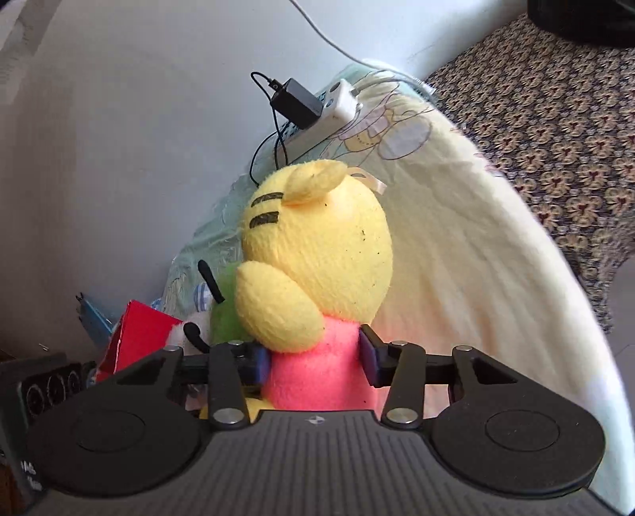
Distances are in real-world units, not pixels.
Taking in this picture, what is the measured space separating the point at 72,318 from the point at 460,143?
60.79 inches

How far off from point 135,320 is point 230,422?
1.243 feet

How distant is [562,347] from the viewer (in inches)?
4.22

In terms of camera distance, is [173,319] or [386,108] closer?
[386,108]

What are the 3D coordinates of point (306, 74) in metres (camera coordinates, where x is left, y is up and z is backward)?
(0.023, 0.363, -0.509)

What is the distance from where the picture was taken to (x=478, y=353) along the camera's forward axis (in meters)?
0.079

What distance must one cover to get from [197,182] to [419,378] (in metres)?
0.704

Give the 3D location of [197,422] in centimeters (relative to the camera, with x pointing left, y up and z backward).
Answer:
(2.6, -3.5, -5.2)

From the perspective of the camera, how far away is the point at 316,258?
0.344ft

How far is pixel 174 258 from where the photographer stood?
827mm

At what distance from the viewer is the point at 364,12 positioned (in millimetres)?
418

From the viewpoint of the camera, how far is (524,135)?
0.985 ft

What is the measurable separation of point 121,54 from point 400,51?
1.893 ft

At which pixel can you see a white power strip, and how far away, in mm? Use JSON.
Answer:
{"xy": [332, 122], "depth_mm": 379}

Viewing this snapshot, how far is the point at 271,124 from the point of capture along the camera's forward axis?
23.01 inches

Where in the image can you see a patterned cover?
(556, 119)

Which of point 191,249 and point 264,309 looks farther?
point 191,249

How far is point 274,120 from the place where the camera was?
0.578 m

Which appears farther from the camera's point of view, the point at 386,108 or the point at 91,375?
the point at 91,375
